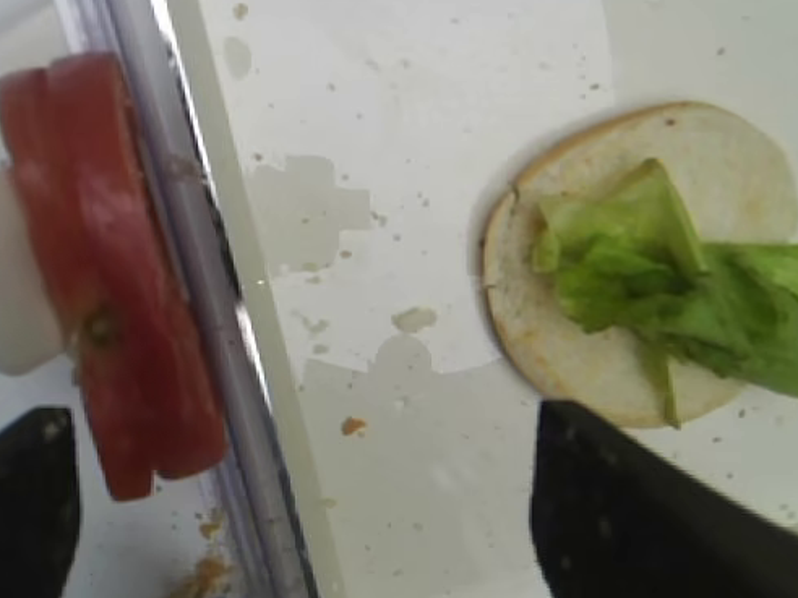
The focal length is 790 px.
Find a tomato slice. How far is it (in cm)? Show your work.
Location: (179, 423)
Opposite edges: (68, 59), (189, 473)
Apparent size = sqrt((189 - 68)^2 + (473 - 59)^2) = 431 px
Actual size ≈ 8.6 cm
Distance from the camera = focal length * actual size / apparent size = 790 * 8.6 / 431 = 15.8 cm
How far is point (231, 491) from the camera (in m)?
0.227
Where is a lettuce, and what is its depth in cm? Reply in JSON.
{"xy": [727, 307], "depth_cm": 18.5}
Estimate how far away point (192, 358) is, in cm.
15.8
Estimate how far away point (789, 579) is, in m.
0.070
